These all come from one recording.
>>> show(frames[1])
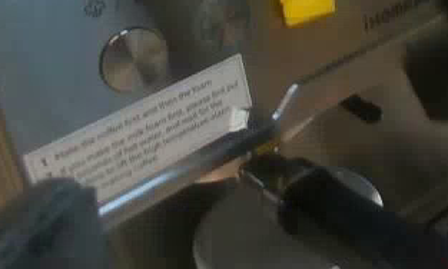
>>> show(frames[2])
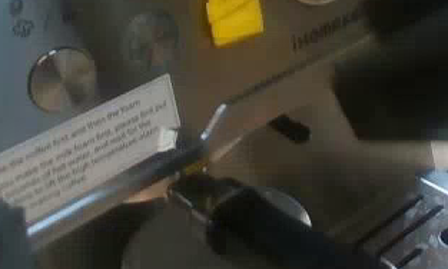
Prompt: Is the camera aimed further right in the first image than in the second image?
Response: no

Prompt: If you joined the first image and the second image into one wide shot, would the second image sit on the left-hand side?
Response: no

